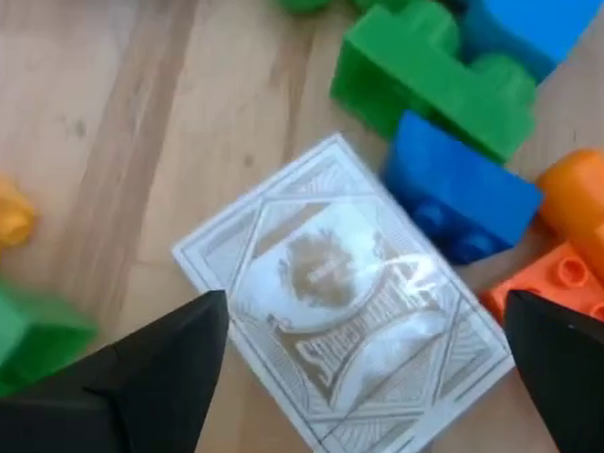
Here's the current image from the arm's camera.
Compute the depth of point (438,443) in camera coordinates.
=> ~13.7 cm
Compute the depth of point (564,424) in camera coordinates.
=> ~7.9 cm
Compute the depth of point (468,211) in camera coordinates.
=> ~12.1 cm
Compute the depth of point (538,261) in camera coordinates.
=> ~13.4 cm
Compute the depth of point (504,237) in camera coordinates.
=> ~11.9 cm
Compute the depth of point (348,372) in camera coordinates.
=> ~12.1 cm
